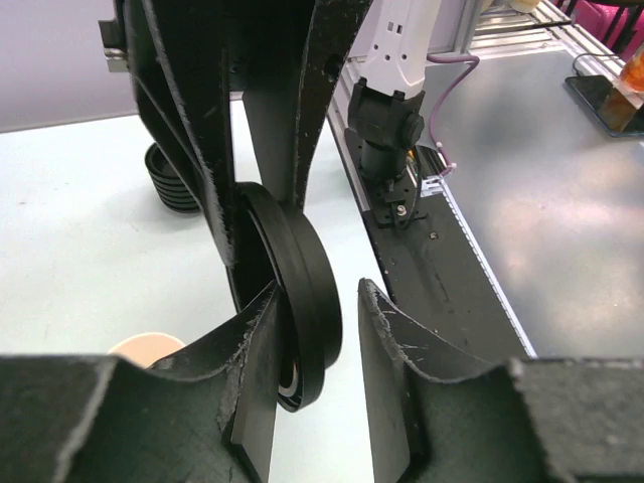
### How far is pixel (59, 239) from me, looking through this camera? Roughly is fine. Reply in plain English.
Depth: 20 inches.

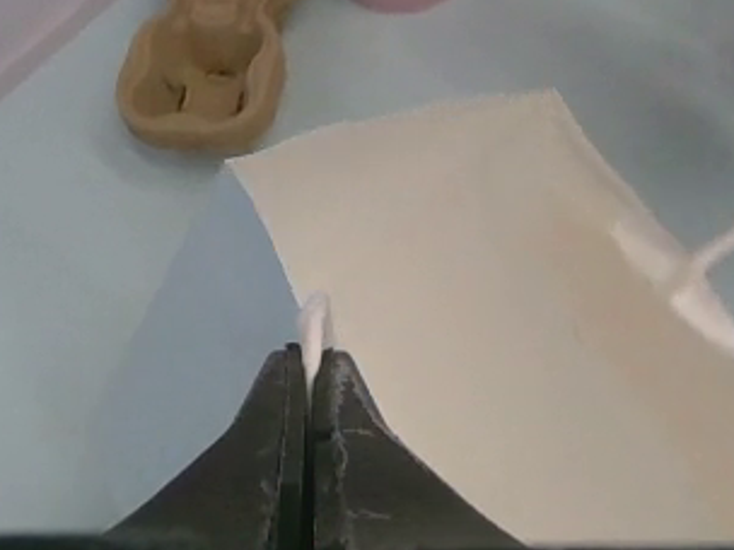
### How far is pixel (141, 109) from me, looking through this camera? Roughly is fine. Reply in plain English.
Depth: 24 inches.

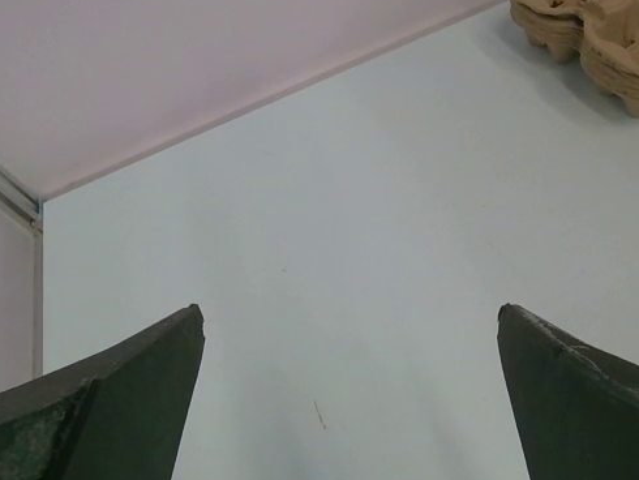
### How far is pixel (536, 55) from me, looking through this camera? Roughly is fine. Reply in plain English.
Depth: 22 inches.

